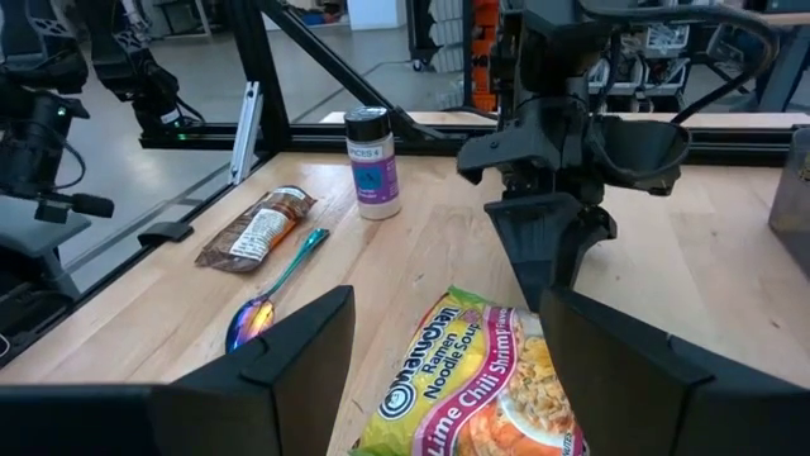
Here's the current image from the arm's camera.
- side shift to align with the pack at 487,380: 1.3 inches right.
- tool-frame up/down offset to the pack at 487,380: 3.9 inches down.
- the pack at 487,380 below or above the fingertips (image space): Below.
